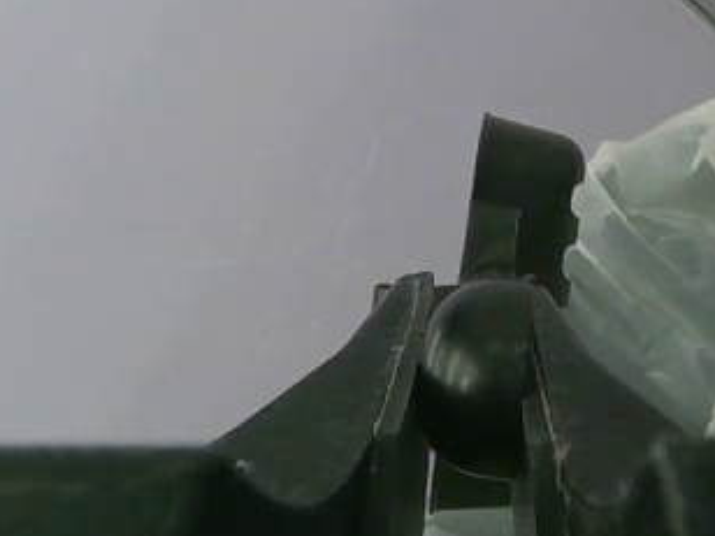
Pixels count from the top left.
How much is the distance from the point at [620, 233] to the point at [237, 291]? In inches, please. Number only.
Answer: 14.4
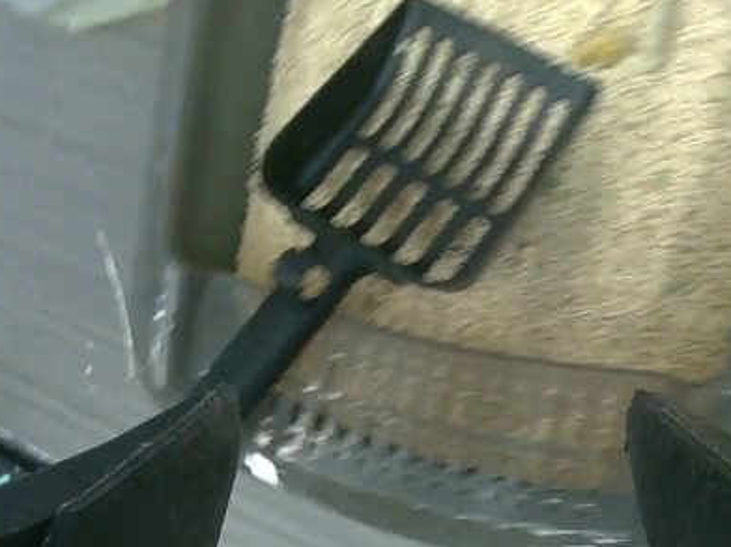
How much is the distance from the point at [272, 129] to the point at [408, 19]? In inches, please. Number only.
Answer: 3.2
